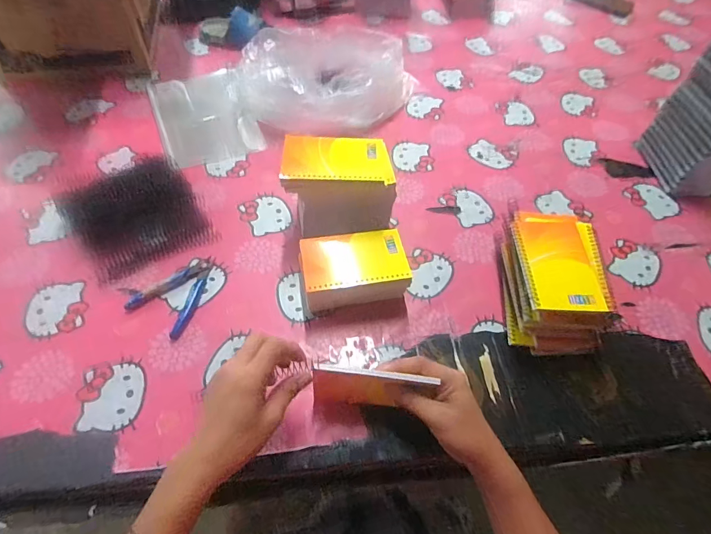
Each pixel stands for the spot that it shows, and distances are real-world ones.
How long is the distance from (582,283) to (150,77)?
0.891 m

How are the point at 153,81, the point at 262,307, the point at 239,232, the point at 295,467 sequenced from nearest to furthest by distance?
the point at 295,467 → the point at 262,307 → the point at 239,232 → the point at 153,81

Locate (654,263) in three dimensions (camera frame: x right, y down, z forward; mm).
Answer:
(455, -5, 624)

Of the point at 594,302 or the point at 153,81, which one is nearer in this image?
the point at 594,302

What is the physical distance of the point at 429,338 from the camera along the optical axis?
0.537 m

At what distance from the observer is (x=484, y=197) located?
0.689 metres

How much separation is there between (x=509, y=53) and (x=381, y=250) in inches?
28.72

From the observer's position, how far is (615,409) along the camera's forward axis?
1.641 ft

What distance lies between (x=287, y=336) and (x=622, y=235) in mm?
555

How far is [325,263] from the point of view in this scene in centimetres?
51.9

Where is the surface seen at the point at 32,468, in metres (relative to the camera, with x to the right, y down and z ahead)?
(-0.344, 0.215, 0.436)

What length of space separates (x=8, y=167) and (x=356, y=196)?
0.605 metres

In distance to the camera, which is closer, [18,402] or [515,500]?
[515,500]

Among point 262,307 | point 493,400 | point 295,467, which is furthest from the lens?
point 262,307

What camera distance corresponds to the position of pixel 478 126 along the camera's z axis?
806mm

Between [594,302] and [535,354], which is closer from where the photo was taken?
[594,302]

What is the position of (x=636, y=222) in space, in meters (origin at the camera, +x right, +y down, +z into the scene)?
(0.466, -0.073, 0.681)

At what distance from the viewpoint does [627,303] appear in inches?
22.89

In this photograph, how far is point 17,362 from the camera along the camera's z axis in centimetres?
50.0

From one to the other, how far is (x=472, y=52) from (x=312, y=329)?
80.7cm

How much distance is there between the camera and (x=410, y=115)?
0.812 meters

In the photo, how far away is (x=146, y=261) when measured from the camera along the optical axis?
587mm

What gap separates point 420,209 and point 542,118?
376 mm
